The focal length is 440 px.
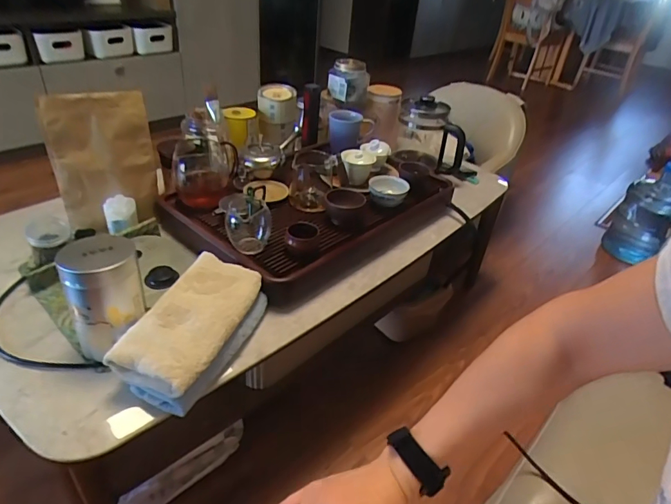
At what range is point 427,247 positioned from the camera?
1.002 m

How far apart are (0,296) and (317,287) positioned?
21.10 inches

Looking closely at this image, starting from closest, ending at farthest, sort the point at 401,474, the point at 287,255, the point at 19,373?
the point at 401,474
the point at 19,373
the point at 287,255

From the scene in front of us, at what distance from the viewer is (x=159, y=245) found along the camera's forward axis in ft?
2.801

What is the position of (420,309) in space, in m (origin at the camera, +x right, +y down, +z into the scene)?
(0.225, 0.153, 1.177)

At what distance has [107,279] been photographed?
58.3cm

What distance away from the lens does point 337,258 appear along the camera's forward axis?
0.831m

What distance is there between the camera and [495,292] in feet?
4.975

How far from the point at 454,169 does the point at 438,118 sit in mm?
151

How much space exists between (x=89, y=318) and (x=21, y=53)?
73.00 inches

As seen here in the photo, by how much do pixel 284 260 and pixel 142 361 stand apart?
0.319m

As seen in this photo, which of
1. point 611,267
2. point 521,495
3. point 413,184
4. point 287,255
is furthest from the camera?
point 611,267

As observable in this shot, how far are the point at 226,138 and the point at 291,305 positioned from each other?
1.631ft

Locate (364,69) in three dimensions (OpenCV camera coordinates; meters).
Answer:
(0.081, -0.501, 1.220)

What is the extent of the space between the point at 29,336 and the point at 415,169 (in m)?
0.835

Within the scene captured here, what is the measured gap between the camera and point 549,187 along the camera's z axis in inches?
99.86

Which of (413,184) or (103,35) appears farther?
(103,35)

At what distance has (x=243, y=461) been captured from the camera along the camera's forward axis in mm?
941

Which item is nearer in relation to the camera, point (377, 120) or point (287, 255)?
point (287, 255)

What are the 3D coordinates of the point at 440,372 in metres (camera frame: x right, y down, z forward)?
(0.277, 0.319, 1.172)

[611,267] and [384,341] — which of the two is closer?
[384,341]

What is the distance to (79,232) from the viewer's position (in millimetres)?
863

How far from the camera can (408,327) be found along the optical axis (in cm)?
119.7
